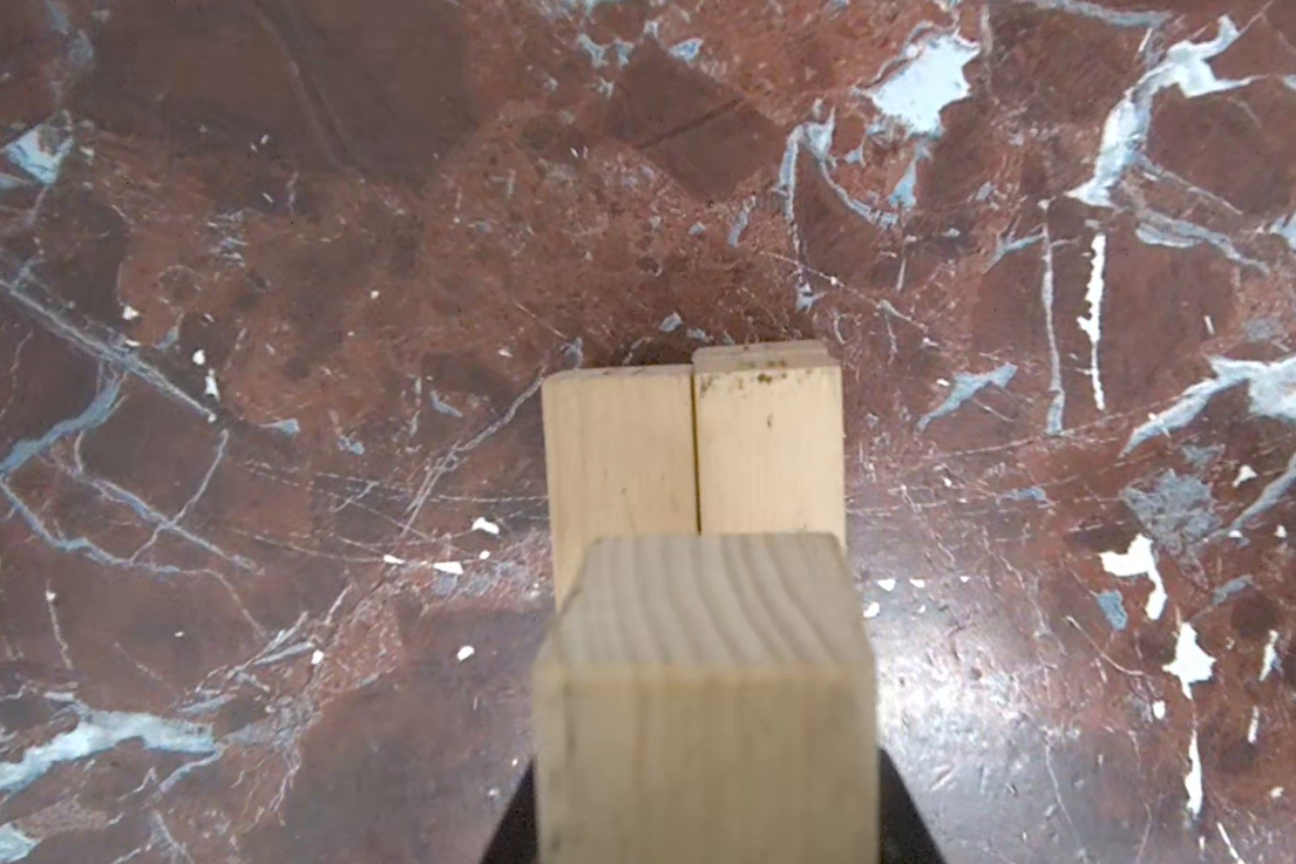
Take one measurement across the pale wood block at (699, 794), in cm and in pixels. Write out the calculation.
Actual size ~ 2.9 cm
Endpoints: (537, 796), (876, 793)
Apparent size = sqrt((876 - 537)**2 + (796 - 793)**2) = 339 px
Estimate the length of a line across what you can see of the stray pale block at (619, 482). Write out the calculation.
Actual size ~ 2.4 cm
Endpoints: (548, 486), (694, 478)
Apparent size = sqrt((694 - 548)**2 + (486 - 478)**2) = 146 px
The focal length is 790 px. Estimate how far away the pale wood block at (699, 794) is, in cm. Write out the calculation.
Distance from the camera = focal length * actual size / apparent size = 790 * 2.9 / 339 = 6.8 cm
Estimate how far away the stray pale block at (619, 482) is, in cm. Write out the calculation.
Distance from the camera = focal length * actual size / apparent size = 790 * 2.4 / 146 = 13.0 cm
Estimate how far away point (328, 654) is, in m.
0.165
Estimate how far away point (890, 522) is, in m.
0.163
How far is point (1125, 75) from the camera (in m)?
0.154
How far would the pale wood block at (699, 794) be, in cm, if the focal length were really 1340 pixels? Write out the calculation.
Distance from the camera = focal length * actual size / apparent size = 1340 * 2.9 / 339 = 11.5 cm
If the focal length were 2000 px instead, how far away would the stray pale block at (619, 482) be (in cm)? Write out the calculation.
Distance from the camera = focal length * actual size / apparent size = 2000 * 2.4 / 146 = 32.9 cm
